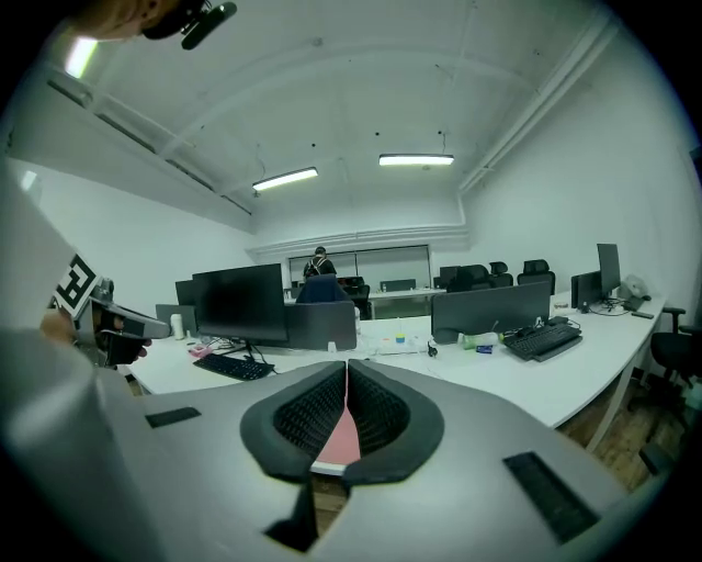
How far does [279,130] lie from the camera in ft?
6.205

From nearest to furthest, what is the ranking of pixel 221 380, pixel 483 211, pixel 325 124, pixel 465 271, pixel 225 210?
1. pixel 221 380
2. pixel 465 271
3. pixel 325 124
4. pixel 483 211
5. pixel 225 210

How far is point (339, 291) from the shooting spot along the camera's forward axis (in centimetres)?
148.2

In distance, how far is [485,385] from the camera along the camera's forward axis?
0.368m

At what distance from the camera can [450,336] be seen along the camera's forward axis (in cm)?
70.3

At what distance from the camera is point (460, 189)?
9.184ft

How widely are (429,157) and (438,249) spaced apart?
6.775 ft

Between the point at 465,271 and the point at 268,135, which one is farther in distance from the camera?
the point at 268,135

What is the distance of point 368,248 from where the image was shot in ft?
12.614

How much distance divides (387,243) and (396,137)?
214.3cm

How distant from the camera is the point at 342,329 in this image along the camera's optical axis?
782 mm

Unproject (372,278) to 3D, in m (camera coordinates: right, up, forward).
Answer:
(0.532, -0.010, 3.902)

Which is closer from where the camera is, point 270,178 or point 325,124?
point 325,124

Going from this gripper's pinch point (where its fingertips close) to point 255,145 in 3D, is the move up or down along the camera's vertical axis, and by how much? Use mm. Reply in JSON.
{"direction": "up", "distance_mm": 2236}

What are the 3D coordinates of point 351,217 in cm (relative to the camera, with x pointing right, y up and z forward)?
(3.4, 133.8, 356.3)

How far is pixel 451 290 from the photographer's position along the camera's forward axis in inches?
56.30

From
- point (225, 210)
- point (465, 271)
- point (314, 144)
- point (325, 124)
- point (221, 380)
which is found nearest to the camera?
point (221, 380)

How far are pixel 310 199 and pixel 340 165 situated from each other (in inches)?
47.56

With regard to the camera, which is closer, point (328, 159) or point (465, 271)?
point (465, 271)

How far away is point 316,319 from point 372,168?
3.273 metres

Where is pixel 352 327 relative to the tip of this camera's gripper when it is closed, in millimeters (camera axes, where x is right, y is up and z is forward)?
(20, -187, 671)

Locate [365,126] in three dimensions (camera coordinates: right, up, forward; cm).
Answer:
(24.1, 230.5, 200.0)

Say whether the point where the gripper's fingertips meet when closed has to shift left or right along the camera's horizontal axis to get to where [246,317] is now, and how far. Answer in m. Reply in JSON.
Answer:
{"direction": "left", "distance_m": 0.493}

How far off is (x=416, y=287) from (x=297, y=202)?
3.525 metres

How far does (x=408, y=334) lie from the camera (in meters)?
0.937

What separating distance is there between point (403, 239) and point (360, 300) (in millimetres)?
1698

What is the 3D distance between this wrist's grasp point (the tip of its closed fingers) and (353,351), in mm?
739
